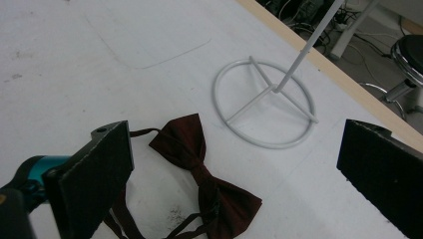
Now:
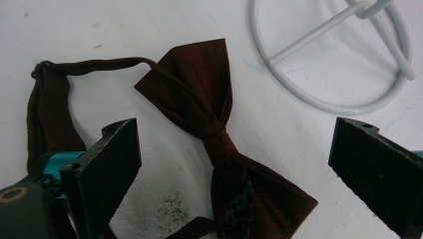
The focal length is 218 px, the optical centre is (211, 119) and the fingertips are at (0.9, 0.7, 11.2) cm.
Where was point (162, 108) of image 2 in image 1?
[166, 155]
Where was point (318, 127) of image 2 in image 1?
[263, 159]
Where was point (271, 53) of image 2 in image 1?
[228, 117]
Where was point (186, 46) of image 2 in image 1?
[176, 119]
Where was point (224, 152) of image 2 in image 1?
[203, 175]
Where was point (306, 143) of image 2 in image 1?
[256, 169]
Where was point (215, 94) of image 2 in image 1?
[196, 143]
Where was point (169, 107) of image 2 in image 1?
[169, 154]
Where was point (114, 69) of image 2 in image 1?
[136, 136]
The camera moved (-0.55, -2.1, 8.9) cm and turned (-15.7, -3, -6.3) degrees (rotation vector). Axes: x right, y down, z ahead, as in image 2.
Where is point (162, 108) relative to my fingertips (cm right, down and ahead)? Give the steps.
Same point in image 1: (166, 155)
Lens distortion: small, but the point shifts too little to triangulate reliably
Depth by eye ~ 12.2 cm
Right of the camera = (x - centre x) * depth / focal length = (162 - 211) * 12.2 / 218 = -2.7 cm
Down from the camera = (y - centre y) * depth / focal length = (108 - 119) * 12.2 / 218 = -0.6 cm
From the fingertips = (right, down, depth) - fingertips = (-2.7, -0.6, 12.2) - (0.9, 0.7, 11.2) = (-3.6, -1.3, 1.0) cm
Between the fingers? maybe
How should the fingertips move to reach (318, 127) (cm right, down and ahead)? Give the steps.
Same point in image 1: (263, 159)
Lens distortion: small
Without the rotation = (263, 159) rotated by (15.7, 3, 6.3) degrees = (273, 105)
Shift in x = 273 - 318 = -45 px
Pixels from centre = 273 - 211 = 62 px
Depth = (focal length * move right - pixels from centre * move ahead) / shift = (218 * (-0.55) - 62 * 8.9) / (-45) = (-119.9 - 551.8) / (-45) = -671.7 / (-45) = 14.9 cm
Right of the camera = (x - centre x) * depth / focal length = (318 - 211) * 14.9 / 218 = 7.3 cm
Down from the camera = (y - centre y) * depth / focal length = (127 - 119) * 14.9 / 218 = 0.5 cm
From the fingertips = (right, down, depth) - fingertips = (7.3, 0.5, 14.9) - (0.9, 0.7, 11.2) = (6.4, -0.2, 3.7) cm
Between the fingers? no
